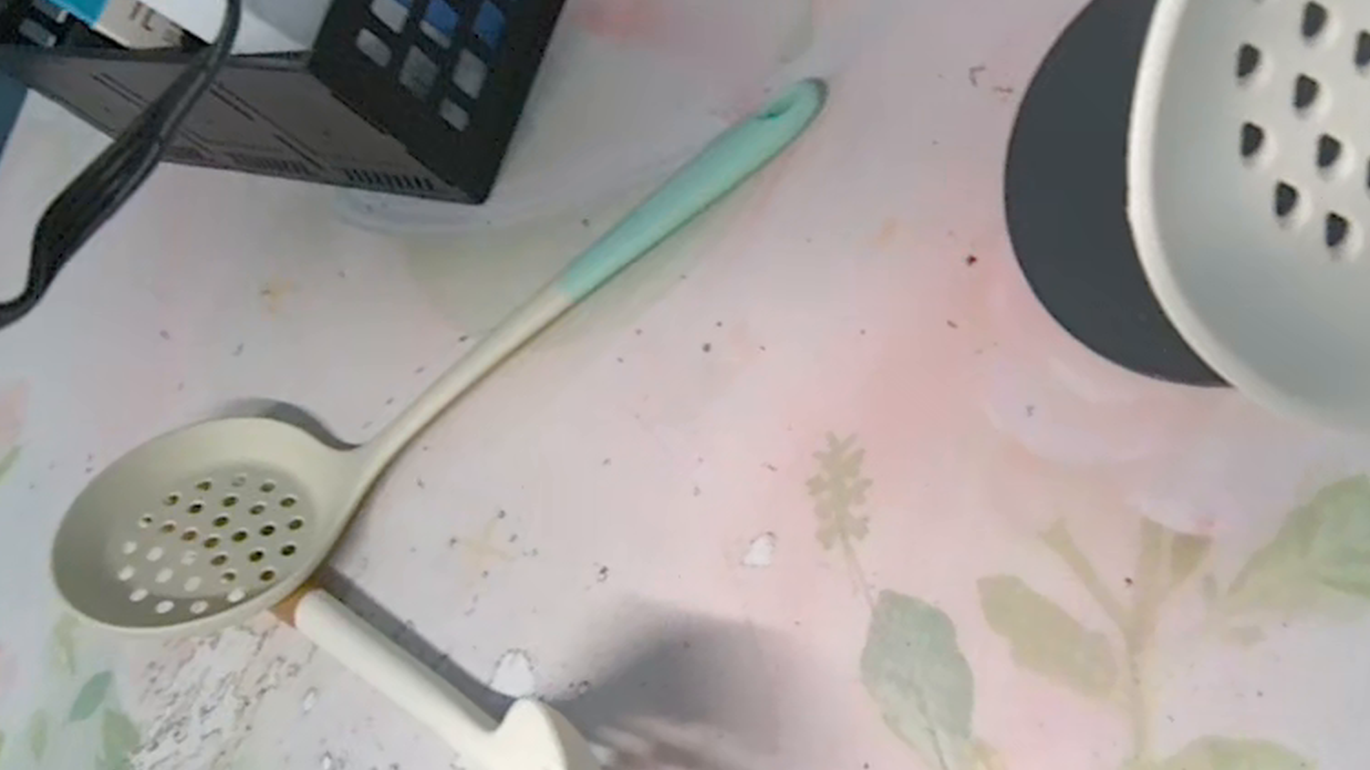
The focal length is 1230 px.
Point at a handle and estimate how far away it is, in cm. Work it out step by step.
Pixel: (778, 123)
Edge pixels: (558, 295), (823, 86)
Apparent size = √((823 - 558)² + (295 - 86)²) = 337 px
True size ≈ 11.9 cm
Distance = focal length × true size / apparent size = 1230 × 11.9 / 337 = 43.4 cm
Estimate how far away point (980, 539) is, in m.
0.354
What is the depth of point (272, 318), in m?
0.543
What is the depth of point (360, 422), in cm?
49.4
